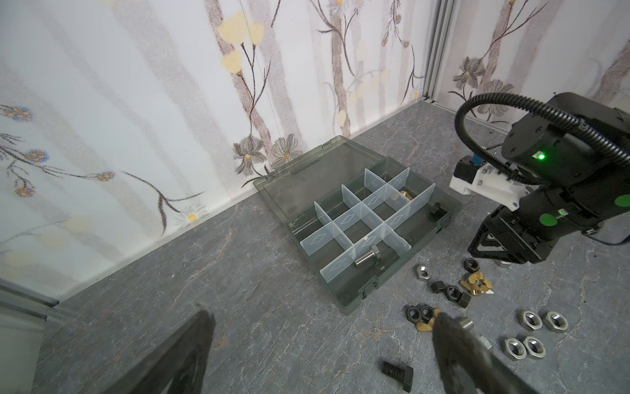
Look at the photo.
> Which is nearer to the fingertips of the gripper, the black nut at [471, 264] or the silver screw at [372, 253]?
The silver screw
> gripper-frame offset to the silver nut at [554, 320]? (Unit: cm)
Right 35.3cm / down 22.0cm / forward 15.0cm
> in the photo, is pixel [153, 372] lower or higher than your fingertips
Lower
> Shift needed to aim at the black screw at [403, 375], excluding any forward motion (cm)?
Right 11.4cm / down 25.5cm
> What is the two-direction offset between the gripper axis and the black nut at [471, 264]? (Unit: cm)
Right 27.2cm / down 19.5cm
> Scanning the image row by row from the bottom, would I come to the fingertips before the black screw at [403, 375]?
No
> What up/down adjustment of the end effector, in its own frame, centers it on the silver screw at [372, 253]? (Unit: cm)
Down 18.7cm
